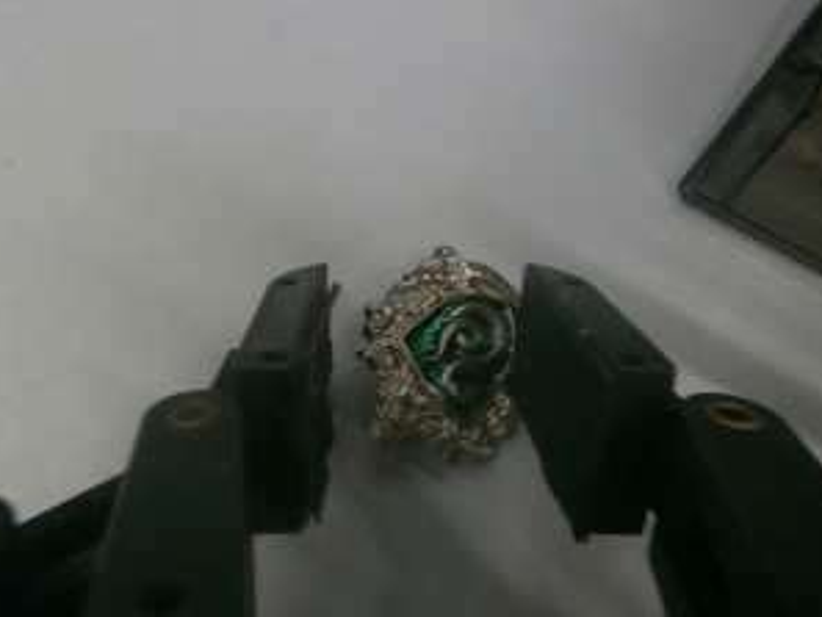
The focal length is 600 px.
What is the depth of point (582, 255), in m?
0.131
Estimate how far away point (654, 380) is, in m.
0.067
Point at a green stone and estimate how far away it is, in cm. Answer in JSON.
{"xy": [460, 341], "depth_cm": 9.5}
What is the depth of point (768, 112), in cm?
11.2
